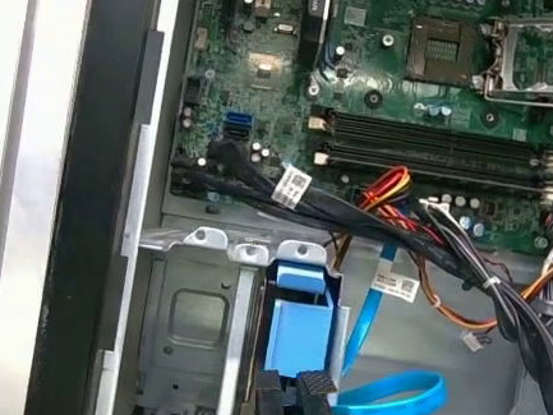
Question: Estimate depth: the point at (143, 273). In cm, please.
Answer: I'd estimate 30.2 cm.

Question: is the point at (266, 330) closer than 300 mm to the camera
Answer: Yes

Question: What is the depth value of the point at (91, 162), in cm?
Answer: Looks like 16.1 cm.

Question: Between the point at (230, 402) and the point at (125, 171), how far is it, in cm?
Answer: 9.0 cm or so.

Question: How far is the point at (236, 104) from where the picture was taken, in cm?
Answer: Depth: 31.9 cm.

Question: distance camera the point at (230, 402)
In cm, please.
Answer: Somewhere near 18.1 cm.

